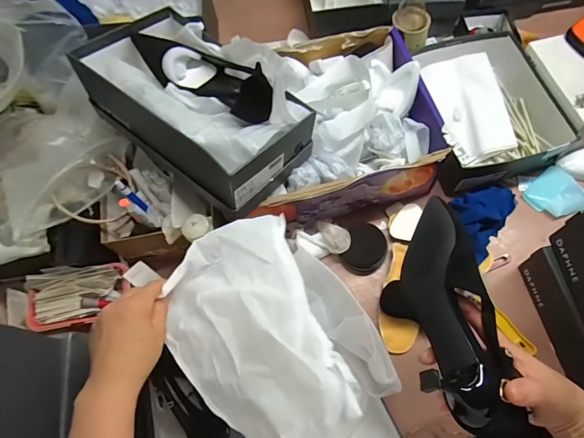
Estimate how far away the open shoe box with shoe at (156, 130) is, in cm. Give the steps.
Edges: (106, 33), (286, 180)
Actual size parallel to the image plane ≈ 35.6 cm
Apparent size = √((286 − 106)² + (180 − 33)²) = 232 px
Focal length ≈ 350 px
Depth = focal length × actual size / apparent size = 350 × 35.6 / 232 = 53.7 cm
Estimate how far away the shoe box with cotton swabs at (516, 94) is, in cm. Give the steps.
Edges: (465, 36), (504, 182)
Actual size parallel to the image plane ≈ 32.8 cm
Apparent size = √((504 − 465)² + (182 − 36)²) = 151 px
Depth = focal length × actual size / apparent size = 350 × 32.8 / 151 = 76.0 cm
